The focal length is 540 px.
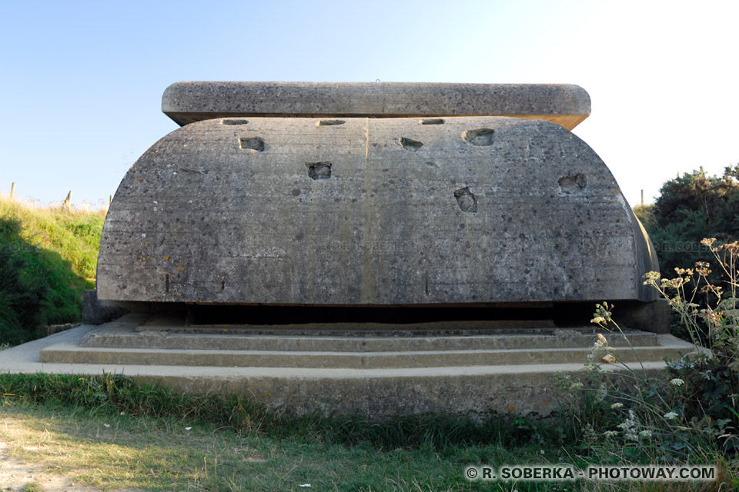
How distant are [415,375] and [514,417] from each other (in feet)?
3.03

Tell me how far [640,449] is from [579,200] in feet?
9.80

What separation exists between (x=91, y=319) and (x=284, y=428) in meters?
3.59

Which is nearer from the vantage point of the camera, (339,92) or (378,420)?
(378,420)

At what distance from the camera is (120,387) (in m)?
4.49

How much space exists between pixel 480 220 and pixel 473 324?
3.77ft

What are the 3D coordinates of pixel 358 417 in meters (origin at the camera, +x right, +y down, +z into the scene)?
(-0.09, 1.45, 4.56)

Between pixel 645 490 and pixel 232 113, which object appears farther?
pixel 232 113

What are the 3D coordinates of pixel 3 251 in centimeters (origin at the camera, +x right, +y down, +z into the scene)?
(-556, 9, 820)

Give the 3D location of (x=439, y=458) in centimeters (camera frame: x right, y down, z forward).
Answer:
(52, 157, 397)

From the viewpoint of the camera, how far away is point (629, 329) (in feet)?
19.5

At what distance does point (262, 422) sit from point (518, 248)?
9.75 feet

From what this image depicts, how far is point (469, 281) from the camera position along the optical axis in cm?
541

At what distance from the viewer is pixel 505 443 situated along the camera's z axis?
4.46 metres

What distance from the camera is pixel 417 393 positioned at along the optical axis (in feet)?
15.2

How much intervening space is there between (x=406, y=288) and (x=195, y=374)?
2119mm

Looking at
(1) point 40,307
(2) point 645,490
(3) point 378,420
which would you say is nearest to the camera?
(2) point 645,490

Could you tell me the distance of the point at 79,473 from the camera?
3146 mm

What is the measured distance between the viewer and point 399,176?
580 cm

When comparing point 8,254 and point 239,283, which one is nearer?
point 239,283

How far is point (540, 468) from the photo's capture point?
11.7ft

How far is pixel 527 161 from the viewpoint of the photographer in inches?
233

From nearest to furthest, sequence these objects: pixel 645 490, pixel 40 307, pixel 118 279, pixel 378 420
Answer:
pixel 645 490, pixel 378 420, pixel 118 279, pixel 40 307
